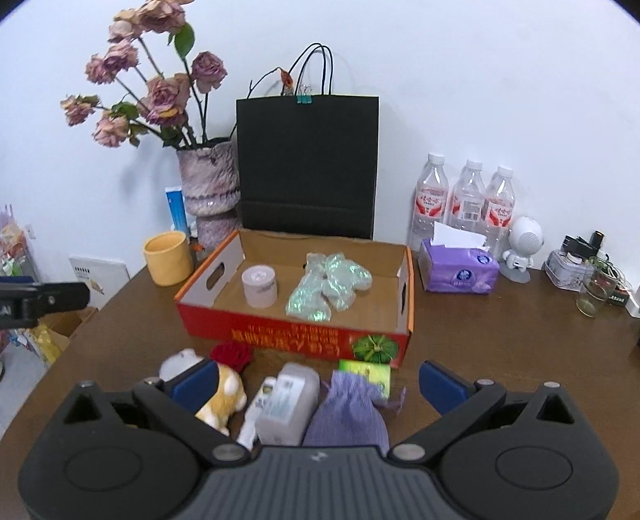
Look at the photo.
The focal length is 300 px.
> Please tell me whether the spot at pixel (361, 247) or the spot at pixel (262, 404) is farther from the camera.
The spot at pixel (361, 247).
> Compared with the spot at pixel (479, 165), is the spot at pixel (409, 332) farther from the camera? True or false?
False.
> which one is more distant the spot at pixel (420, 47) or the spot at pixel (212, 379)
The spot at pixel (420, 47).
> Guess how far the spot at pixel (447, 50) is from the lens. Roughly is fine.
Roughly 45 centimetres.
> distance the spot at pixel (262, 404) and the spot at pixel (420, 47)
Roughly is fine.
Roughly 64 centimetres.
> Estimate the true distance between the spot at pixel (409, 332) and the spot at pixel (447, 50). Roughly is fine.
Roughly 52 centimetres.
